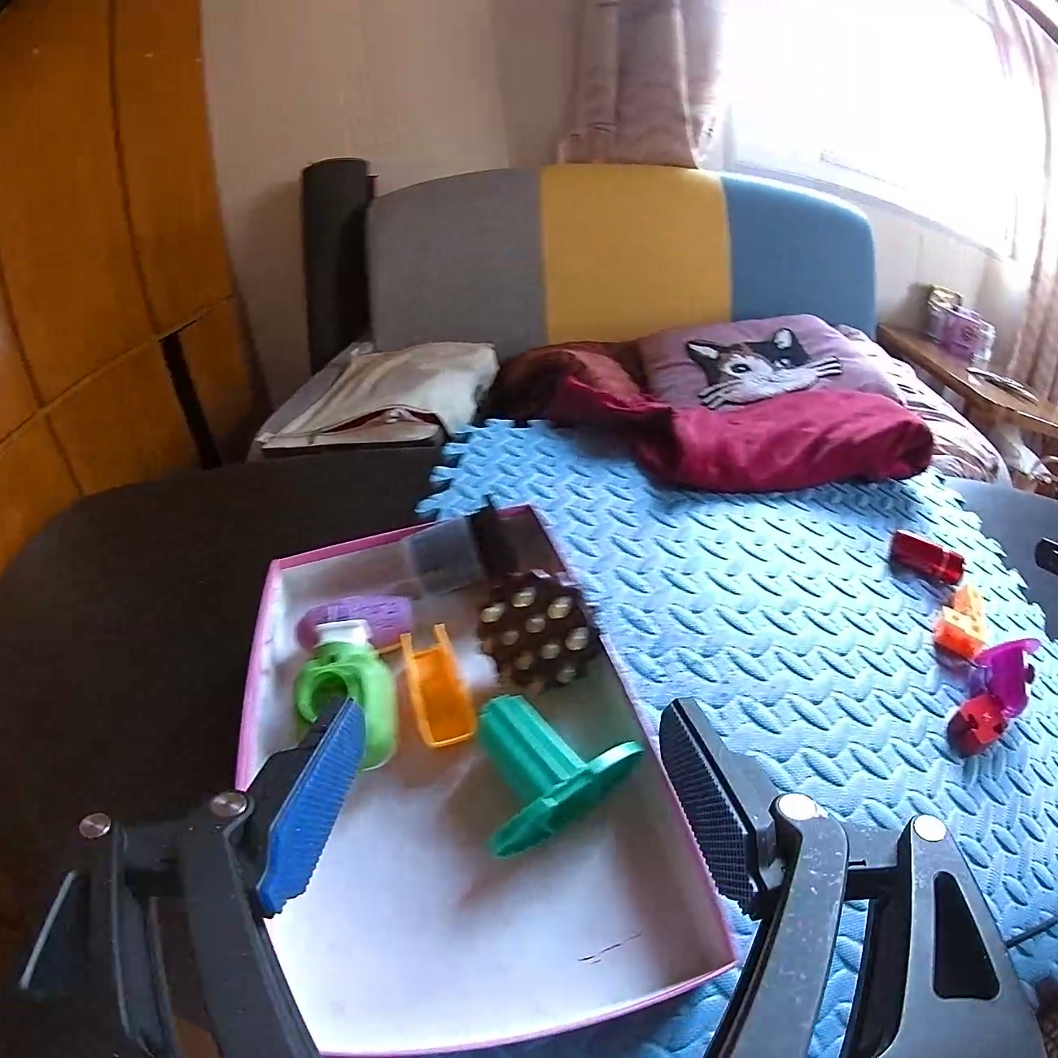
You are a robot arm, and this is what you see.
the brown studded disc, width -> 56 millimeters
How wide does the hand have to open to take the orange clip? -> 29 millimeters
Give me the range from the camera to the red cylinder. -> 294 millimeters
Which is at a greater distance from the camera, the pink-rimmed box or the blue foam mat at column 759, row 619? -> The blue foam mat
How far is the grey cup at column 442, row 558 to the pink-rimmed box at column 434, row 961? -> 219 millimeters
